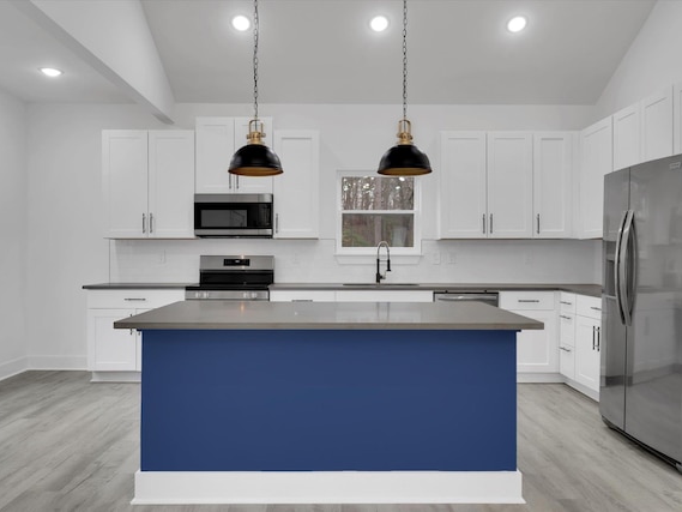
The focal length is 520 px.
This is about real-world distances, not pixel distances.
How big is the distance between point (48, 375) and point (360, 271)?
3.30 metres

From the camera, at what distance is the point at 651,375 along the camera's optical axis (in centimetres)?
307

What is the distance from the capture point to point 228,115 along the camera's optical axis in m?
5.35

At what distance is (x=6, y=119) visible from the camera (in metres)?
5.06

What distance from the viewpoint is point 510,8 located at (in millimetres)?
4492

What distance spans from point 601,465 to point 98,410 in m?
3.49

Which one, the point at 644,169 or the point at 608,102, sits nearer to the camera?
the point at 644,169

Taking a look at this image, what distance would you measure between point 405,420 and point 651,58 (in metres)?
4.01

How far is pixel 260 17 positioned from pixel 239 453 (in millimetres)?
3659

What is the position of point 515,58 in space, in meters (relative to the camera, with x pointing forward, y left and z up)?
(4.93, -1.66, 1.88)

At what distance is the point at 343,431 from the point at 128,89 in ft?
10.6

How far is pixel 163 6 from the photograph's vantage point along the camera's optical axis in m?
4.36

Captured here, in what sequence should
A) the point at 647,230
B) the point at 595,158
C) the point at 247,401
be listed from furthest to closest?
the point at 595,158
the point at 647,230
the point at 247,401

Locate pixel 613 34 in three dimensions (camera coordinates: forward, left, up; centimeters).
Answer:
(472, -246, 201)

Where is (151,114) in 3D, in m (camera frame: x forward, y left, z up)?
(5.38, 1.99, 1.48)

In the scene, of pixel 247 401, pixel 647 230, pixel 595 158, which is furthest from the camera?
pixel 595 158

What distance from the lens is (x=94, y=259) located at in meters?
5.38

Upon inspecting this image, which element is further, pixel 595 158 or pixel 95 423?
pixel 595 158

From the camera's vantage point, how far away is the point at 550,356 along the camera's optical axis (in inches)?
188

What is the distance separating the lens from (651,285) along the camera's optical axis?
10.1ft

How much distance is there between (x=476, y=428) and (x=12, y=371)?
187 inches

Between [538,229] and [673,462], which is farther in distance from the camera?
[538,229]

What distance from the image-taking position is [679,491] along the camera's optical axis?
105 inches
